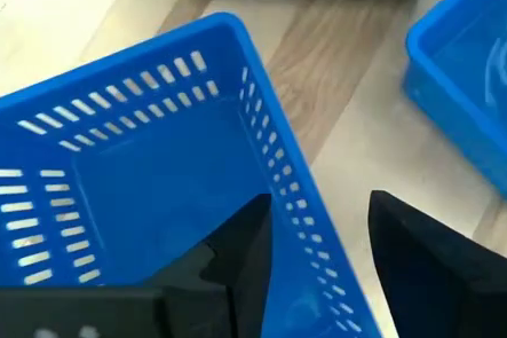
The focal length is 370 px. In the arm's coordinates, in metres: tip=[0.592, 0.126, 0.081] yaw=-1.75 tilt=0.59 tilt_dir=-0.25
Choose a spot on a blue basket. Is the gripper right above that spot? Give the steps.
Blue basket: pixel (109, 162)
Going straight down, the gripper lands at: (315, 210)
Offset right in the picture ≈ -0.092 m
Offset up in the picture ≈ 0.025 m
Picture right, in the arm's axes = (cos(yaw), sin(yaw)) = (cos(-1.75), sin(-1.75)) = (-0.178, -0.984)
Picture up, in the arm's axes = (-sin(yaw), cos(yaw)) = (0.984, -0.178)
Move = offset right × picture right + offset up × picture up = -0.092 × (-0.178, -0.984) + 0.025 × (0.984, -0.178) = (0.041, 0.086) m
New position = tip + move = (0.592, 0.126) + (0.041, 0.086) = (0.633, 0.212) m
Distance to move = √(0.041² + 0.086²) = 0.095 m
Lined up (within 0.02 m)? 0.095 ≥ 0.02, so no
